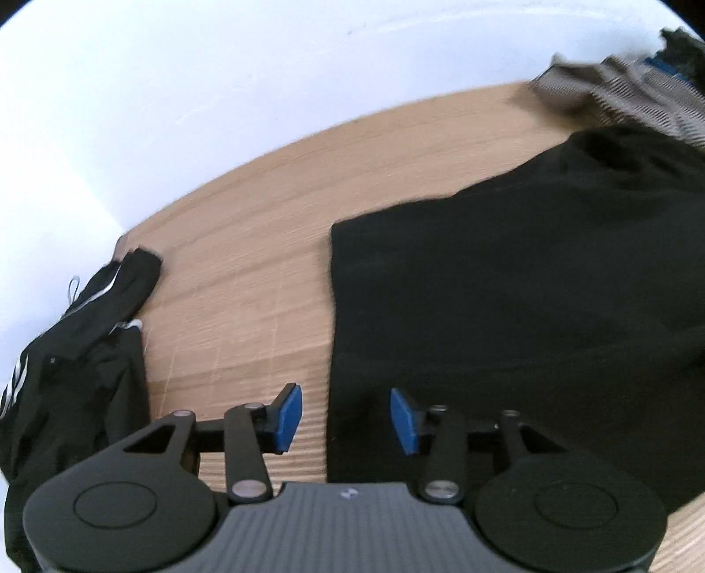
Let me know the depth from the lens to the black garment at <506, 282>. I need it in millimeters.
The depth is 202 millimeters.
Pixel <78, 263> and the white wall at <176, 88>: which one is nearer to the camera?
The closer one is the white wall at <176, 88>.
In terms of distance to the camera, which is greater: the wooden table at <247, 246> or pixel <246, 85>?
pixel <246, 85>
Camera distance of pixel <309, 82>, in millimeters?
About 423 millimeters from the camera.
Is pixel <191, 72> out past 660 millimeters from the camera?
no
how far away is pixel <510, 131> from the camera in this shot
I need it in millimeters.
Looks like 315 millimeters.
